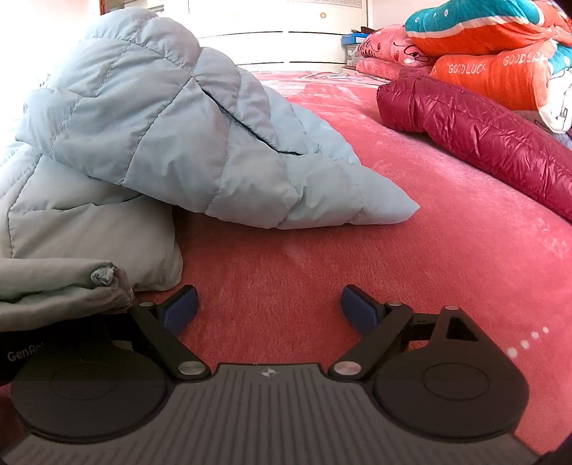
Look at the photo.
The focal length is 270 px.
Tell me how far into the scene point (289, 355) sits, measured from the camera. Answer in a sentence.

Its depth is about 11.5cm.

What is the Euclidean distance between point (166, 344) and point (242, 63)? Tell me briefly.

Close to 254.3cm.

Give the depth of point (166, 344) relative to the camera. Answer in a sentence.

I'd say 6.4cm.

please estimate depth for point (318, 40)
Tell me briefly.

Maybe 200.0cm.

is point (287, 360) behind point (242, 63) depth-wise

No.

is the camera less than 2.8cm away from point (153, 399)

No.

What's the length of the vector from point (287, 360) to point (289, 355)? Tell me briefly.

~0.3cm

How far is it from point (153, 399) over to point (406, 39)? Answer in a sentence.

It's about 116.8cm.

